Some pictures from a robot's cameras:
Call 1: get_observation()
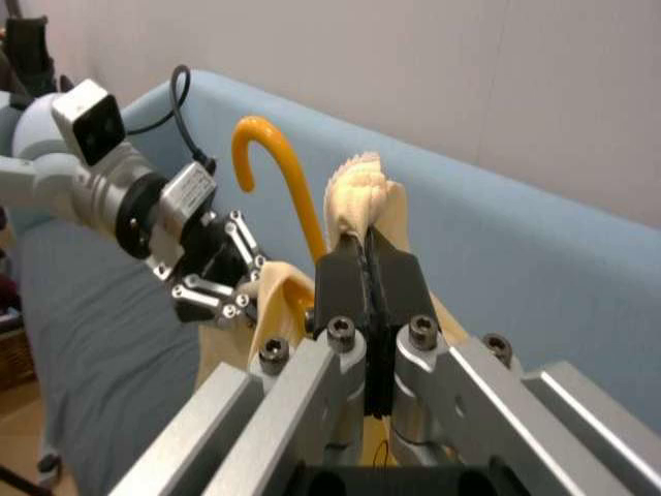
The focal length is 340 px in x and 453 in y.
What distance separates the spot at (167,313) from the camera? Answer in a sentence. The camera is 0.853 m from the spot at (167,313).
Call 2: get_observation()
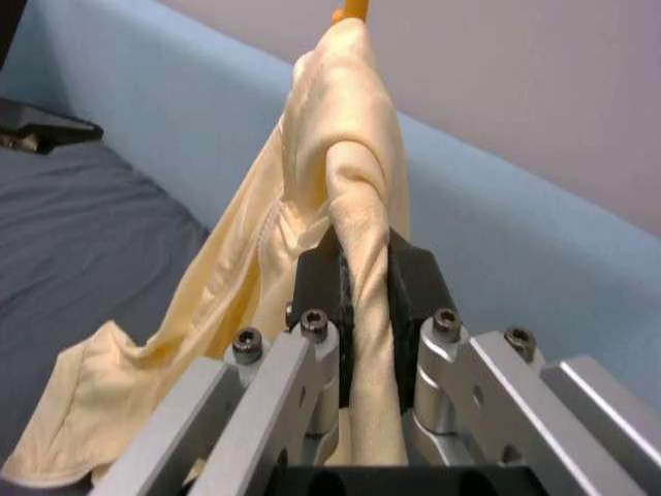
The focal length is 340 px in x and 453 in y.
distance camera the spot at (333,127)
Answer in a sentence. The depth is 0.137 m.
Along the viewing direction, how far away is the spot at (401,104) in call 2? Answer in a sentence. I'd say 0.666 m.
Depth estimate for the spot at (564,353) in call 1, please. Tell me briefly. Close to 0.551 m.
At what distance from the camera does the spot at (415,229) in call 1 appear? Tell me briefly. Looks like 0.699 m.
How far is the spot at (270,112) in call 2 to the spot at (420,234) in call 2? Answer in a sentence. My estimate is 0.360 m.
